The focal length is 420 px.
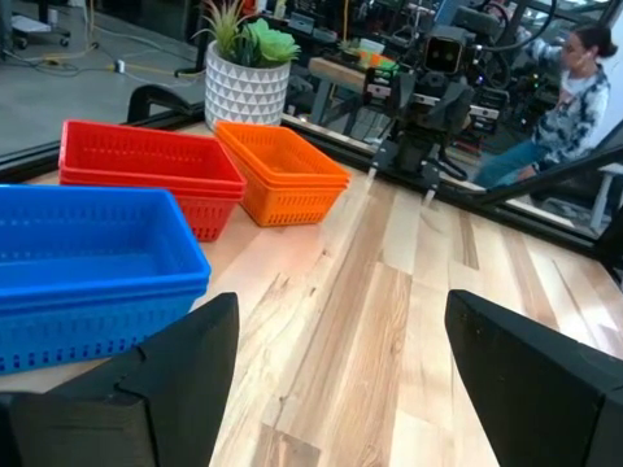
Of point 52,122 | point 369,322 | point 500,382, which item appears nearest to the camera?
point 500,382

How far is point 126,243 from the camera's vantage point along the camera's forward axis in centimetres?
33.8

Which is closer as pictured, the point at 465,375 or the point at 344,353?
the point at 465,375

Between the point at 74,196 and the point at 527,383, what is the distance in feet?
1.028

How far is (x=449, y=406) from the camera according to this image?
1.079 feet

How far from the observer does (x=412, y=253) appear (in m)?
0.547

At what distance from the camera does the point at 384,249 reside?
535mm

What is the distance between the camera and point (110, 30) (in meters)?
5.248

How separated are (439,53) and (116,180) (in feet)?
1.374

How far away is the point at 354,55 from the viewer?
2377mm

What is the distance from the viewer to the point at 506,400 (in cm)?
8.1

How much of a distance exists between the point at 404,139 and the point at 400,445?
0.577 meters

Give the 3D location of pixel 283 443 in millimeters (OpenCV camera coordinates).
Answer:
(-17, 130, 258)

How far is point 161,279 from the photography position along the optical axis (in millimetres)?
243

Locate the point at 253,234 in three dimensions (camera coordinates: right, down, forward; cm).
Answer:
(-6.5, 0.1, 46.9)

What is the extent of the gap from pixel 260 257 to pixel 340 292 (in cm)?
9.0

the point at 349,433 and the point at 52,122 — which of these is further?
the point at 52,122

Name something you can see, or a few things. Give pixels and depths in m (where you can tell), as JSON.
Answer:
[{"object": "wooden table", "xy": [405, 280], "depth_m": 0.481}, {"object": "potted plant", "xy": [245, 78], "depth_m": 0.654}, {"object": "seated person", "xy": [566, 96]}]
